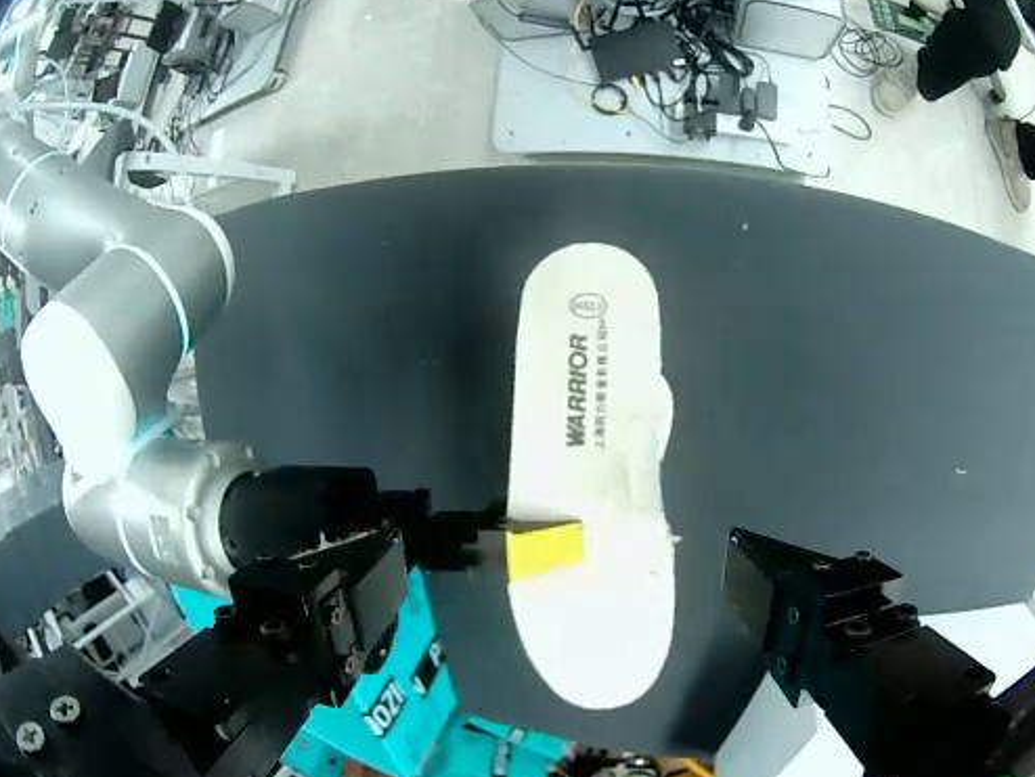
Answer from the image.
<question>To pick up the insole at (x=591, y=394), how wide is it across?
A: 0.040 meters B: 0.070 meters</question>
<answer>B</answer>
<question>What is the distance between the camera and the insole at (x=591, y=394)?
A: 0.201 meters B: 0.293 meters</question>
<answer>A</answer>
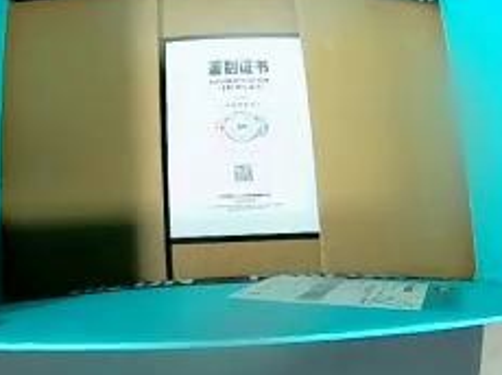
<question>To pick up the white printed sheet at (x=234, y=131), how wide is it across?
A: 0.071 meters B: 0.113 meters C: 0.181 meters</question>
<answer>B</answer>
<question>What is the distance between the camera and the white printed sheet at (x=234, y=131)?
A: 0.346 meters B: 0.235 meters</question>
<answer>A</answer>
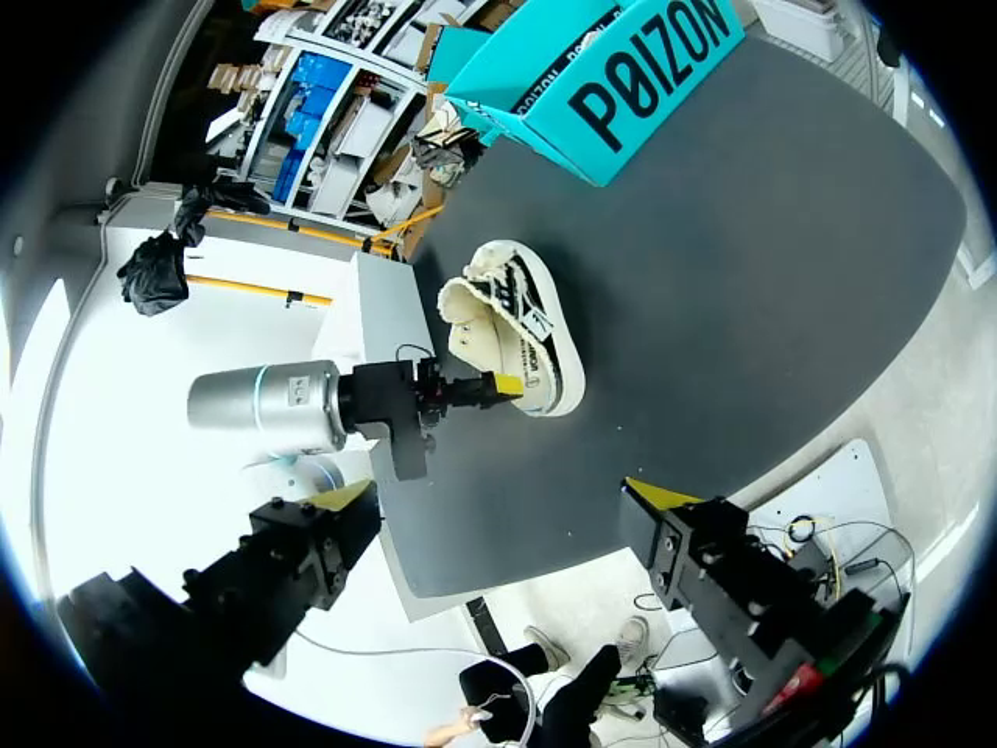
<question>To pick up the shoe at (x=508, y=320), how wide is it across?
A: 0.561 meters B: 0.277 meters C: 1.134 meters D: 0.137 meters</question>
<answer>D</answer>
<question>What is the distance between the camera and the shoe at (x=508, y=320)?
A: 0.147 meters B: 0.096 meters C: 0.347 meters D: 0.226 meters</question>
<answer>C</answer>
